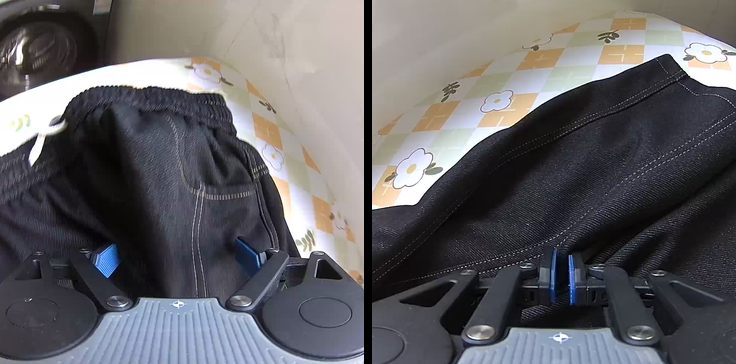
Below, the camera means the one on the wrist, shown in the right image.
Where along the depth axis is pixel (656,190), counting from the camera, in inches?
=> Around 5.3 in.
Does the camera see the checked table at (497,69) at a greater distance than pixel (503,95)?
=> Yes
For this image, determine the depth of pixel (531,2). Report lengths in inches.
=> Somewhere near 13.0 in.
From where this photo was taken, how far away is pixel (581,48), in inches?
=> About 12.6 in.
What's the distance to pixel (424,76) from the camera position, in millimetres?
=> The depth is 328 mm.
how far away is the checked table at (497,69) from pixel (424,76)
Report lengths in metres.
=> Approximately 0.103 m.
